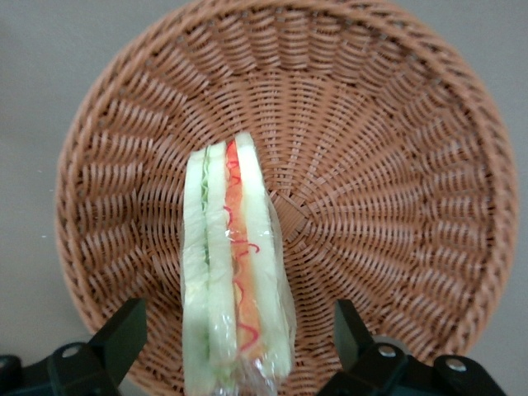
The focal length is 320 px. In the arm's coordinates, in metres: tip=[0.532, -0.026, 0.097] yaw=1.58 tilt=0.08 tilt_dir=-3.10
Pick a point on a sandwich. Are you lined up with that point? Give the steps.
Sandwich: pixel (235, 272)
Spot straight below the gripper: (242, 304)
Gap right in the image ~ -0.003 m
Gap up in the image ~ 0.020 m
Image right, in the arm's axes = (cos(yaw), sin(yaw)) = (cos(1.58), sin(1.58)) = (-0.009, 1.000)
Image up, in the arm's axes = (-sin(yaw), cos(yaw)) = (-1.000, -0.009)
Move = gap right * image right + gap up * image up = -0.003 * (-0.009, 1.000) + 0.020 * (-1.000, -0.009) = (-0.020, -0.003) m
New position = tip + move = (0.532, -0.026) + (-0.020, -0.003) = (0.512, -0.029) m
Length of the move = sqrt((-0.020)**2 + (-0.003)**2) = 0.02022 m
Lined up (within 0.02 m)? 0.02022 >= 0.02, so no
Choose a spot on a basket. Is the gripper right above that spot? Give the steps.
Basket: pixel (395, 165)
Spot straight below the gripper: (242, 304)
Gap right in the image ~ 0.109 m
Gap up in the image ~ 0.072 m
Image right, in the arm's axes = (cos(yaw), sin(yaw)) = (cos(1.58), sin(1.58)) = (-0.009, 1.000)
Image up, in the arm's axes = (-sin(yaw), cos(yaw)) = (-1.000, -0.009)
Move = gap right * image right + gap up * image up = 0.109 * (-0.009, 1.000) + 0.072 * (-1.000, -0.009) = (-0.073, 0.108) m
New position = tip + move = (0.532, -0.026) + (-0.073, 0.108) = (0.459, 0.082) m
Length of the move = sqrt((-0.073)**2 + 0.108**2) = 0.130 m
Lined up (within 0.02 m)? 0.130 >= 0.02, so no
